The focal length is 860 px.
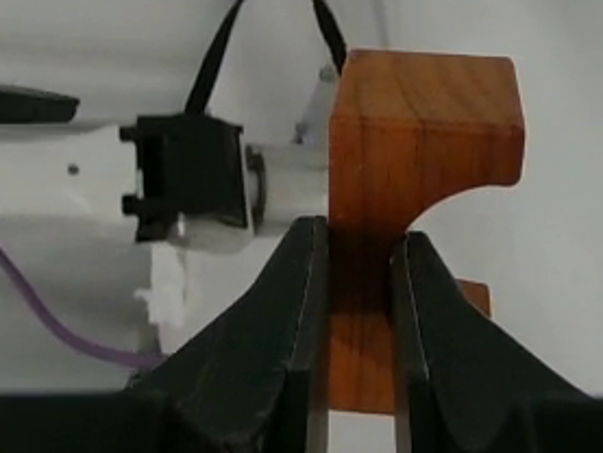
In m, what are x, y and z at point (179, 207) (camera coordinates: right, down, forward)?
(-0.072, -0.012, 0.527)

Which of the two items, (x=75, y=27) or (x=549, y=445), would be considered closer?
(x=549, y=445)

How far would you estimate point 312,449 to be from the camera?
9.5 cm

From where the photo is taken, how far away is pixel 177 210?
0.528 meters

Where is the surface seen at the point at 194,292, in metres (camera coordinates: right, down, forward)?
(-0.103, 0.063, 0.870)

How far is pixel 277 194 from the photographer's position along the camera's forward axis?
1.888 feet

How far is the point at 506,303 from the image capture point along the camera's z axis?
1.515 feet

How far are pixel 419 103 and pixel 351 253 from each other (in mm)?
27

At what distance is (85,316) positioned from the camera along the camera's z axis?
4.172 feet

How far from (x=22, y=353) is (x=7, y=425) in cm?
130.2

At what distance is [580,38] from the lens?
39.8cm

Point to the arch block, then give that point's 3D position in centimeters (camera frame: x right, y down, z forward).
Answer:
(421, 136), at (1.8, -1.4, 13.0)

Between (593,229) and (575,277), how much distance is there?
26 millimetres

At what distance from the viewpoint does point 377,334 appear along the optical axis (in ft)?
0.496

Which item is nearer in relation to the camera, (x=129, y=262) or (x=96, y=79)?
(x=96, y=79)

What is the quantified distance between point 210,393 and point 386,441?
1.696ft

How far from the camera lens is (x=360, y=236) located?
0.460 ft

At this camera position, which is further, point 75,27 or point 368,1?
point 75,27
